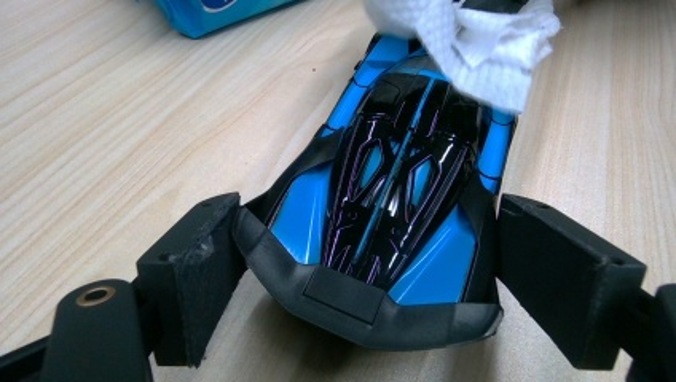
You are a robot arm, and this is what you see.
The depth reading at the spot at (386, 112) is 99 mm.
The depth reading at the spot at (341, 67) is 179 mm.
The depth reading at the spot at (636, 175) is 135 mm.
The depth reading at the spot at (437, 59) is 105 mm.
